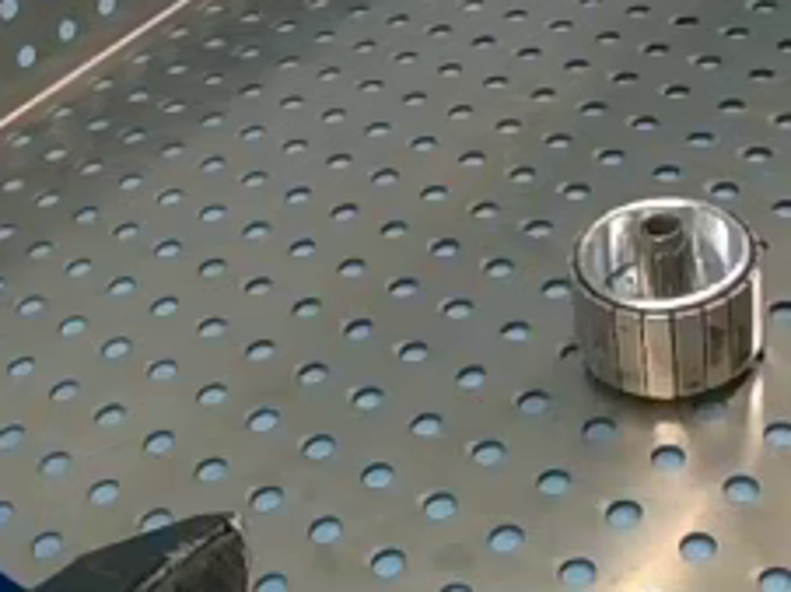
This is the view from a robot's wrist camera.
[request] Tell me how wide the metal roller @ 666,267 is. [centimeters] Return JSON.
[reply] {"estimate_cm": 3.6}
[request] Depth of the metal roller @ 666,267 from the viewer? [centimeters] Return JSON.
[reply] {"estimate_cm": 27.9}
